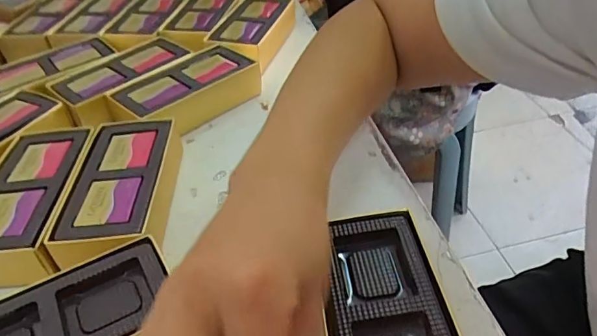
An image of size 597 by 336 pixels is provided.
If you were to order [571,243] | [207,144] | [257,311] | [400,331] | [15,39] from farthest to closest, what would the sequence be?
[571,243] > [15,39] > [207,144] > [400,331] > [257,311]

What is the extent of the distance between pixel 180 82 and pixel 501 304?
13.28 inches

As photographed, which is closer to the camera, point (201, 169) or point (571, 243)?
point (201, 169)

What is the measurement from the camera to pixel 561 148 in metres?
1.39

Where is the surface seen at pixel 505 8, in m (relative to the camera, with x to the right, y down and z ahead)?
(0.117, -0.090, 0.271)

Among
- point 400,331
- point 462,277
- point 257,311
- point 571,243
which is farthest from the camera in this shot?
point 571,243

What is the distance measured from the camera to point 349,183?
0.33 metres

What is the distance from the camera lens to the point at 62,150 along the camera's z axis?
331 mm

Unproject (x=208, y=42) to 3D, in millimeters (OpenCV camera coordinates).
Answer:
(-82, -114, 438)

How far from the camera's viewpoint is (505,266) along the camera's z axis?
1.18 meters

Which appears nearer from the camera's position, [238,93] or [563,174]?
[238,93]

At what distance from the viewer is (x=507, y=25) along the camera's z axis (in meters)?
0.27

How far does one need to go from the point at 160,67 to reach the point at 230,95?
0.07m

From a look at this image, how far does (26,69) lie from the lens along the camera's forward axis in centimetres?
42.4

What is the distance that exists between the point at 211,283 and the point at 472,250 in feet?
3.78

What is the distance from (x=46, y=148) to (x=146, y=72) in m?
0.11

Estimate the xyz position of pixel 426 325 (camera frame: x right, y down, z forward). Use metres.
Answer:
(0.057, 0.071, 0.215)

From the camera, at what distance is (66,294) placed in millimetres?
240

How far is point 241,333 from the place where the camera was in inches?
6.04

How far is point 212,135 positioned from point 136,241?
0.458 feet

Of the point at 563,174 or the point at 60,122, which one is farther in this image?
the point at 563,174

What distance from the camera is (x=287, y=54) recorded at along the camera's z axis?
493 mm

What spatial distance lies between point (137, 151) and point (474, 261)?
104.9 cm
